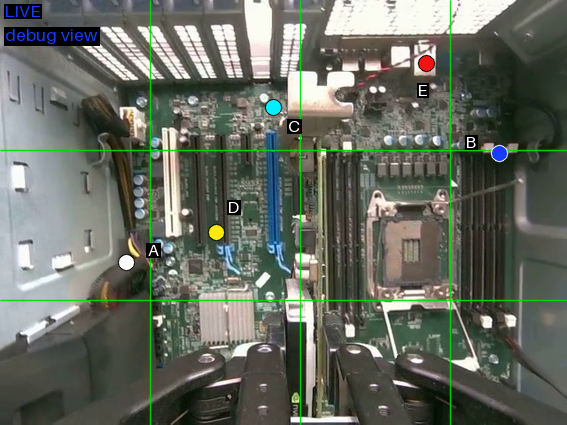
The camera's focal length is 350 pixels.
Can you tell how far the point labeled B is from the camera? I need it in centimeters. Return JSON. {"result_cm": 29.0}
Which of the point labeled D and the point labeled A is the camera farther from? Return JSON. {"result": "point labeled D"}
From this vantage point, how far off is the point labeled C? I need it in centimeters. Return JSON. {"result_cm": 28.8}
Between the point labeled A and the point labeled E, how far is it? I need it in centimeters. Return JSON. {"result_cm": 26.0}
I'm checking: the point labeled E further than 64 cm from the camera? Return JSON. {"result": false}
